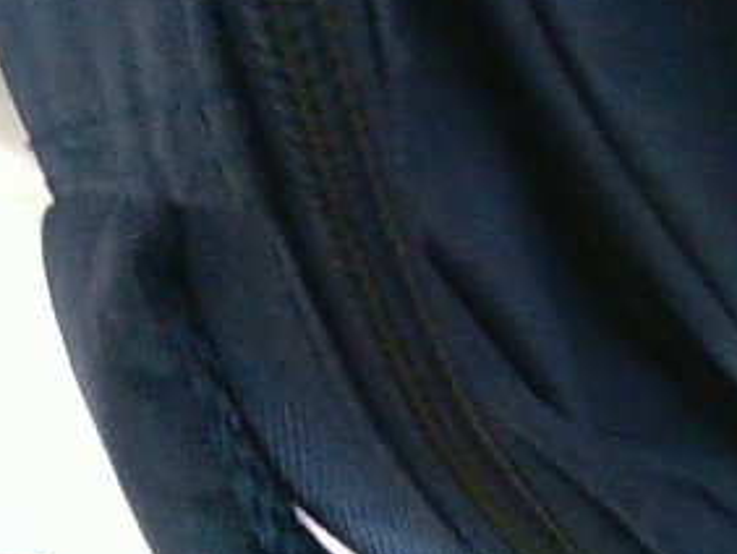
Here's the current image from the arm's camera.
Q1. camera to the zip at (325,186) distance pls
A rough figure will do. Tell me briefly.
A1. Seen from the camera, the zip at (325,186) lies at a depth of 8 centimeters.

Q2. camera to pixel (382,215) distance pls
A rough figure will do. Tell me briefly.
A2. Seen from the camera, pixel (382,215) lies at a depth of 8 centimeters.

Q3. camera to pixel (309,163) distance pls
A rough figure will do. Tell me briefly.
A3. Seen from the camera, pixel (309,163) lies at a depth of 8 centimeters.

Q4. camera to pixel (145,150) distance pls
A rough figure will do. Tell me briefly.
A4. Seen from the camera, pixel (145,150) lies at a depth of 9 centimeters.

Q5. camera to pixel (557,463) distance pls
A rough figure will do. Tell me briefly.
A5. Seen from the camera, pixel (557,463) lies at a depth of 9 centimeters.

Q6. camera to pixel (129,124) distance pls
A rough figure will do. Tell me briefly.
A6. Seen from the camera, pixel (129,124) lies at a depth of 9 centimeters.

